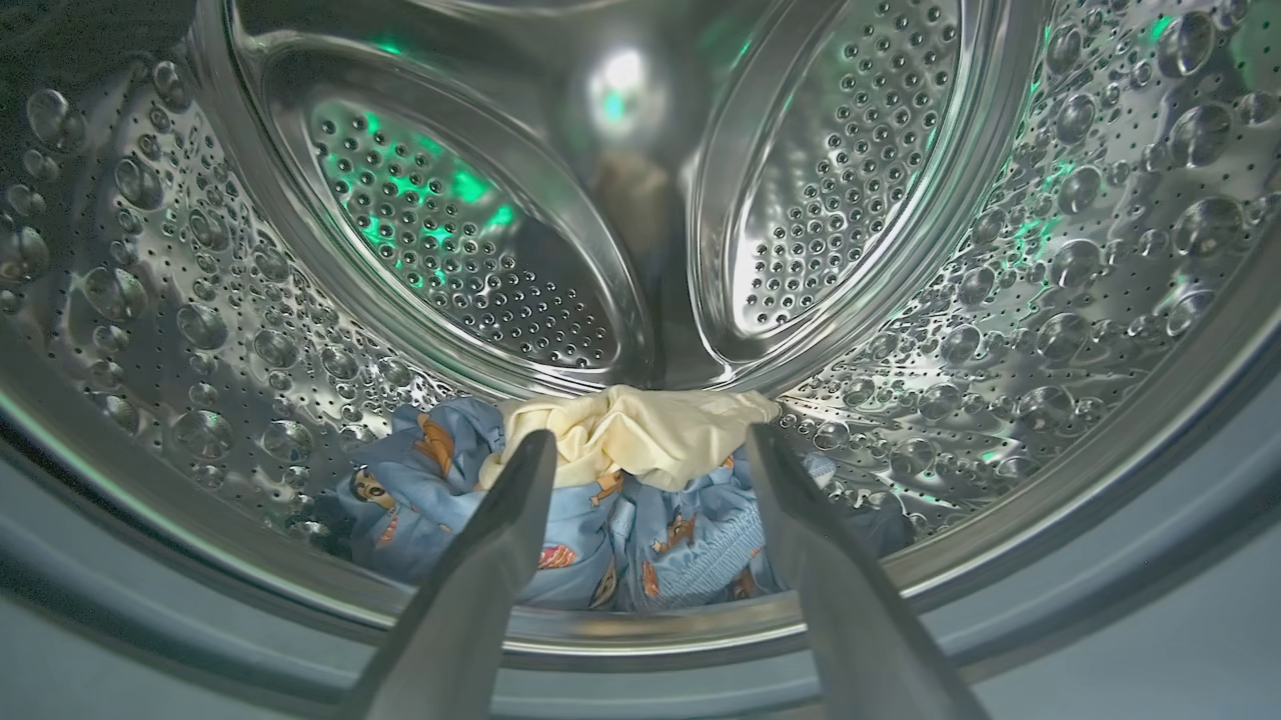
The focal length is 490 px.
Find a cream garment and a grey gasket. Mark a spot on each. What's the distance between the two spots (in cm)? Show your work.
Cream garment: at (641, 434), depth ≈ 22.7 cm
Grey gasket: at (1101, 611), depth ≈ 12.0 cm
Offset in the image plane ≈ 12.4 cm
Depth offset = 22.7 - 12.0 = 10.7 cm
Distance = √(offset in the image plane² + depth offset²) = √(12.4² + 10.7²) = 16.4 cm
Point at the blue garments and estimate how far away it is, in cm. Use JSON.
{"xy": [420, 501], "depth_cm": 21.2}
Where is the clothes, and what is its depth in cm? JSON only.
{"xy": [600, 544], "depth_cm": 22.4}
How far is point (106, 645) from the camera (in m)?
0.099
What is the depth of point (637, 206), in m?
0.341
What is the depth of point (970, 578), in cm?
15.1
